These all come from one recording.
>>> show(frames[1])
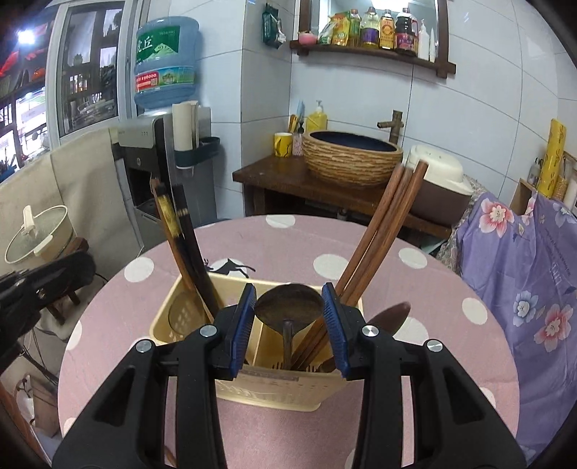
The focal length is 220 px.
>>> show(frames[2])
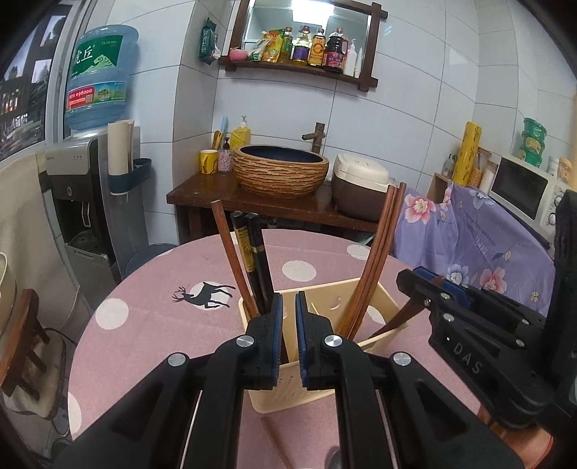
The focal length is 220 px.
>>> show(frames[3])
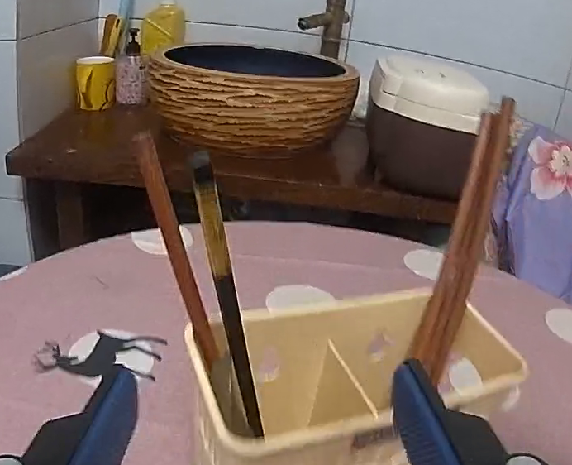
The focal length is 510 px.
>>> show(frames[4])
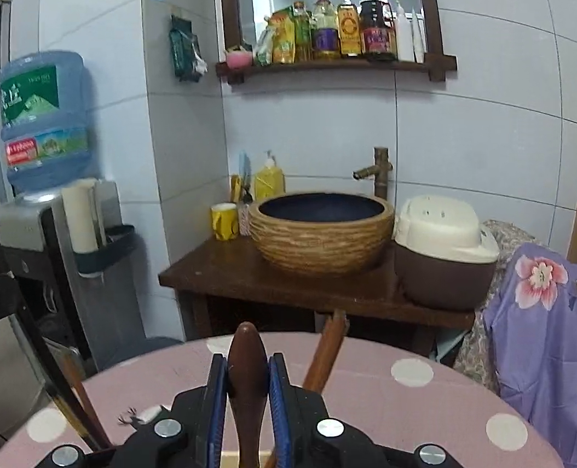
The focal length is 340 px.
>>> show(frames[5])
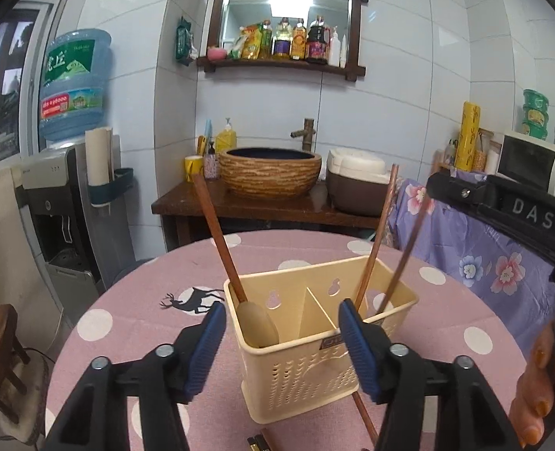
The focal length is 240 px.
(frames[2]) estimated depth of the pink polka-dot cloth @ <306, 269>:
47 centimeters
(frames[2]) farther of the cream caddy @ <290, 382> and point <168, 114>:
point <168, 114>
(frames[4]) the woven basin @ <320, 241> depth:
73 centimeters
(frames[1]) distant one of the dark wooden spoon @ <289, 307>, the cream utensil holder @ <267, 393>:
the cream utensil holder
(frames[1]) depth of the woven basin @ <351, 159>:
62 centimeters
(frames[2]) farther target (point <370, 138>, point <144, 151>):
point <370, 138>
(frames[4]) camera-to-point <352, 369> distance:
49 centimeters
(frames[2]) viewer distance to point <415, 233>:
71 centimeters
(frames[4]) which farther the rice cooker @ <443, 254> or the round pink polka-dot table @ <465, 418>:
the rice cooker
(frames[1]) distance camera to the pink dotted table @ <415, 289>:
36 centimeters
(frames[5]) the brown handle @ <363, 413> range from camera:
19 centimeters
